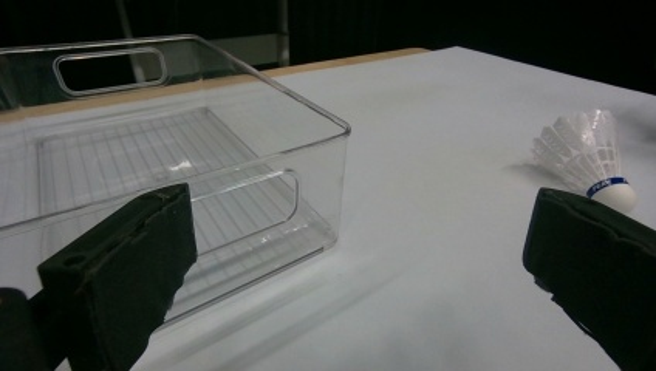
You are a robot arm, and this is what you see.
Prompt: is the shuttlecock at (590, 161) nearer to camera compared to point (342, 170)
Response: No.

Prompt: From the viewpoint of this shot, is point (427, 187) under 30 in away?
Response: Yes.

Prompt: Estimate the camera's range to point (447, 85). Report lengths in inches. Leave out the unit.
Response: 19.2

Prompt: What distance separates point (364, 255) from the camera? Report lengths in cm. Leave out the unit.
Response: 20.6

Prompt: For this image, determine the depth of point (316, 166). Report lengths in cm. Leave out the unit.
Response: 16.4

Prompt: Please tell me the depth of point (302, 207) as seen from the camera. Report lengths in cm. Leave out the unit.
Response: 17.9

